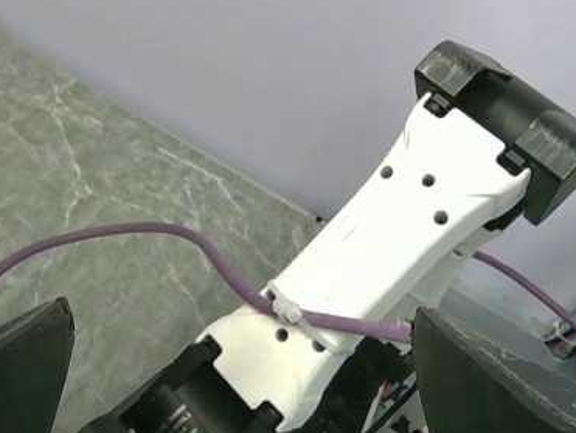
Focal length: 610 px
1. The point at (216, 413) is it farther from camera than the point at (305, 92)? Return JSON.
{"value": false}
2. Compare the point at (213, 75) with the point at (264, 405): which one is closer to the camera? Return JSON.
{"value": "point at (264, 405)"}
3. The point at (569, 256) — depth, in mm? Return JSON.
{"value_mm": 799}
